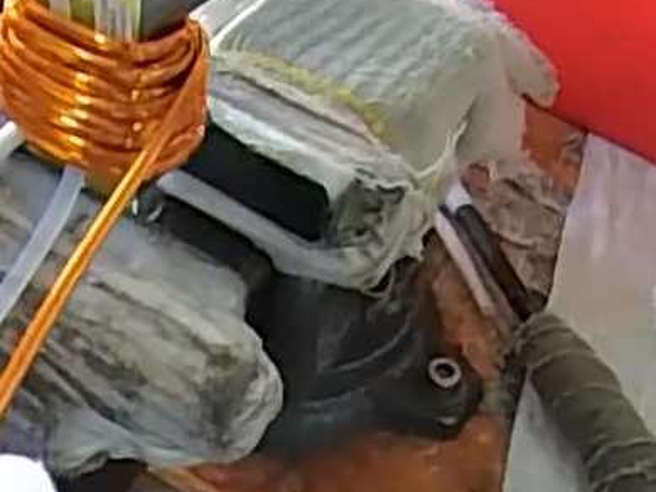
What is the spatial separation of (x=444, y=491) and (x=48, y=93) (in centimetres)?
20.0

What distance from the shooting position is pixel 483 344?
432 mm

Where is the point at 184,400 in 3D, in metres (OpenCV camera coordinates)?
(-0.032, 0.033, 0.255)

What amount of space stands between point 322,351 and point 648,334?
137 mm

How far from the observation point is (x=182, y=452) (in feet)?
0.89

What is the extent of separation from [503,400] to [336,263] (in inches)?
5.34

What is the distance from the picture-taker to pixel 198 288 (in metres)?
0.27

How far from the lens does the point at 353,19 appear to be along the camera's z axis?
36.6 centimetres

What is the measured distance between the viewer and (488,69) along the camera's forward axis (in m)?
0.37

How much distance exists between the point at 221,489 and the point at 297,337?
57 mm

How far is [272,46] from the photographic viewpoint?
13.84 inches

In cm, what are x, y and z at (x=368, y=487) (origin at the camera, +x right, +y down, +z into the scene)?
(1.2, 7.7, 38.8)

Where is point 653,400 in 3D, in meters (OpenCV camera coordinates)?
(0.113, 0.053, 0.425)

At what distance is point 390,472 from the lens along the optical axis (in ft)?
1.29

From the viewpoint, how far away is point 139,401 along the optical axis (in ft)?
0.85

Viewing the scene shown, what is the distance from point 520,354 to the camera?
42.6 cm
